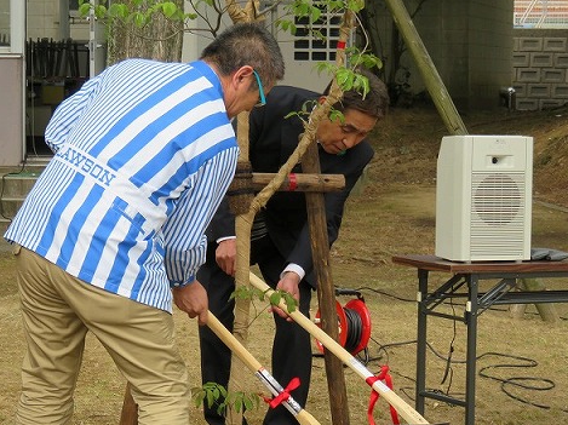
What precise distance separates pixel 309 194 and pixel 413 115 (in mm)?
20106

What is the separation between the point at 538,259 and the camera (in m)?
5.80

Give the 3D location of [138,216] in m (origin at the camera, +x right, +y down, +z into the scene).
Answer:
(-0.44, 0.01, 3.63)

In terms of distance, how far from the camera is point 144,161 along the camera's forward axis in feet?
11.9

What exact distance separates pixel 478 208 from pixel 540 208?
11151 millimetres

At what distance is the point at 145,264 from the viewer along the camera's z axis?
146 inches

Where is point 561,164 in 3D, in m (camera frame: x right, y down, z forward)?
(4.52, -0.79, 19.86)

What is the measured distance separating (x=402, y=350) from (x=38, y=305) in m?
4.60

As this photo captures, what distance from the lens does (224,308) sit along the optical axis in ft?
17.3

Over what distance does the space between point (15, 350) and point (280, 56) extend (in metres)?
4.32

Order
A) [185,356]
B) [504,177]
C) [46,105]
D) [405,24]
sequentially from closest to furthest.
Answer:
[504,177] < [185,356] < [405,24] < [46,105]

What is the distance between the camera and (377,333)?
28.0 ft

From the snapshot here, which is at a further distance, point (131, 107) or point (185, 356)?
point (185, 356)

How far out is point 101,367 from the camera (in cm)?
726

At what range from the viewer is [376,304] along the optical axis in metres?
9.82

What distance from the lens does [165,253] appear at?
388 cm

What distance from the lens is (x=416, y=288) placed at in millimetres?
10740

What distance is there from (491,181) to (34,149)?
10065mm

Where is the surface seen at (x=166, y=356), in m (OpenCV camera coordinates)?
(-0.37, 0.45, 3.79)

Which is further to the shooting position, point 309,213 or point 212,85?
point 309,213

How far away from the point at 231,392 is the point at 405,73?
70.5 feet

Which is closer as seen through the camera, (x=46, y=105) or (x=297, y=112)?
(x=297, y=112)

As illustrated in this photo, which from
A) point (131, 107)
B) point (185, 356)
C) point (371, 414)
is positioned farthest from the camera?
point (185, 356)
